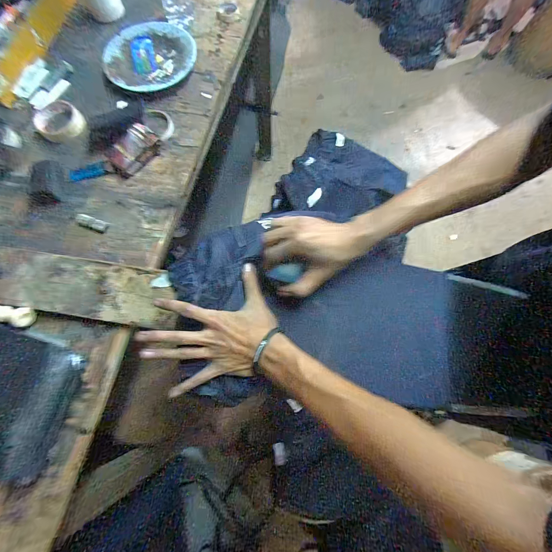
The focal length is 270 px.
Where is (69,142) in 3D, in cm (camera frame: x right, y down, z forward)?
(-40.8, -26.4, 54.2)

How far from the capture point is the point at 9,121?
555 millimetres

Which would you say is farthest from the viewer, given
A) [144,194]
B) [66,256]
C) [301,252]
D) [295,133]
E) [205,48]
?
[295,133]

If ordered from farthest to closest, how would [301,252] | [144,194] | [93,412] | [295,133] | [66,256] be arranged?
[295,133] > [144,194] > [66,256] > [93,412] > [301,252]

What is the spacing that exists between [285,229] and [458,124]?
1.783m

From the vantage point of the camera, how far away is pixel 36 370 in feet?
1.339

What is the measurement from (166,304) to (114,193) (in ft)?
0.934

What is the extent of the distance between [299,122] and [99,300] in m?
1.676

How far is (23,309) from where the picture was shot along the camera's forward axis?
16.81 inches

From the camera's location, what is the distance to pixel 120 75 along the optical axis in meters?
0.577

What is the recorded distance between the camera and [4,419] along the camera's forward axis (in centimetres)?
38.9

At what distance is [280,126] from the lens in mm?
1643

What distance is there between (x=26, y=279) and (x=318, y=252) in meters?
0.461

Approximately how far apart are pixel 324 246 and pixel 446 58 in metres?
2.101

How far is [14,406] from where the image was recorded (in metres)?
0.393

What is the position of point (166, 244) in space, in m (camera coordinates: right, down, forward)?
(-0.194, -0.056, 0.486)

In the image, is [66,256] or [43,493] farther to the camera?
[66,256]

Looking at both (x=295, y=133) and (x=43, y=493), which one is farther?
(x=295, y=133)

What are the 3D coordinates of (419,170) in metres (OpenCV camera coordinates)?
(0.857, -0.629, 1.627)

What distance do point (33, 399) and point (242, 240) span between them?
1.239ft

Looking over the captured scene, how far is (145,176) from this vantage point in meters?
0.527

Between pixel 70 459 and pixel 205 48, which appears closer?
pixel 70 459

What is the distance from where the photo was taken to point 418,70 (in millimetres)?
1650
